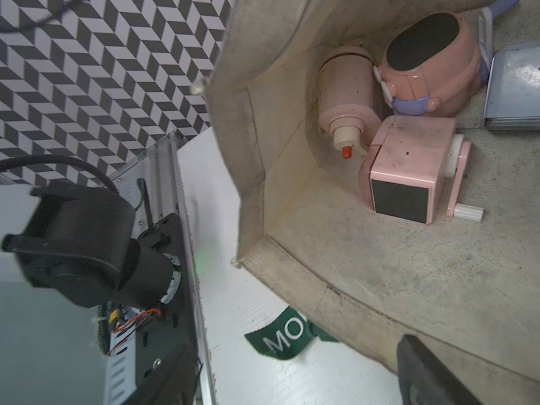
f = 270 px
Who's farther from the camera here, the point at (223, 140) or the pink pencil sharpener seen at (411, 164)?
The pink pencil sharpener seen at (411, 164)
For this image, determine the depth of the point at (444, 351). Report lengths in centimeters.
18.1 cm
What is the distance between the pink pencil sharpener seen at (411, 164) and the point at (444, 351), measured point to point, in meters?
0.121 m
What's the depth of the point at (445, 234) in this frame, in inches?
8.3 in
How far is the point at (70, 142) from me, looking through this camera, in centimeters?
45.5 cm
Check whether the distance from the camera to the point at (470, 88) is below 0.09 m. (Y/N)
N
